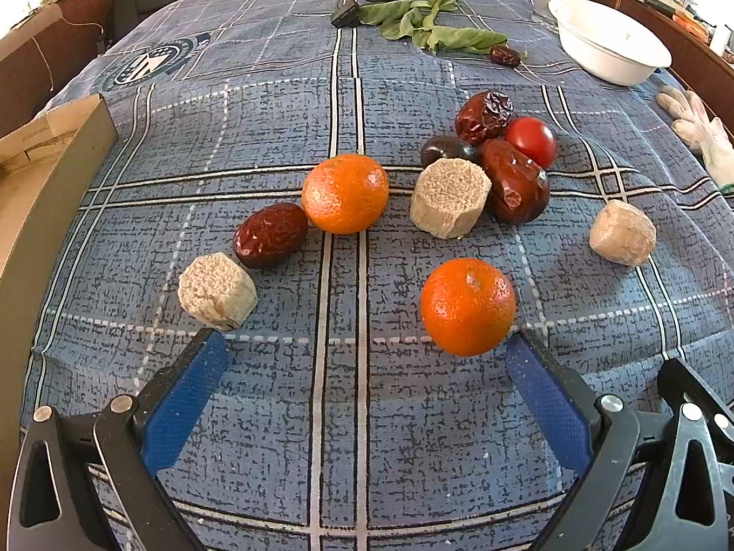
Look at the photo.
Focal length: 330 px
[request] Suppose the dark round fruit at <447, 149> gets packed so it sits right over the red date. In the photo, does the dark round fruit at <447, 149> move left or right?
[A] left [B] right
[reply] [A] left
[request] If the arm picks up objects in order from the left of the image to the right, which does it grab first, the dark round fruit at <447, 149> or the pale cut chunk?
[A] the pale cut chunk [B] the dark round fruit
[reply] [A] the pale cut chunk
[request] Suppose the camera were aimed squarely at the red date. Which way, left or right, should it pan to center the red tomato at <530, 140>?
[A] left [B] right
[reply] [B] right
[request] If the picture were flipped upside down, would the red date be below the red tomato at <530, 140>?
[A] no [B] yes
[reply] [A] no
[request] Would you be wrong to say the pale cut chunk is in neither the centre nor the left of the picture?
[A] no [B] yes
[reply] [B] yes
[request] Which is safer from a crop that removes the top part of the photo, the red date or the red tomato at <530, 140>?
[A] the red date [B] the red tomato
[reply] [A] the red date
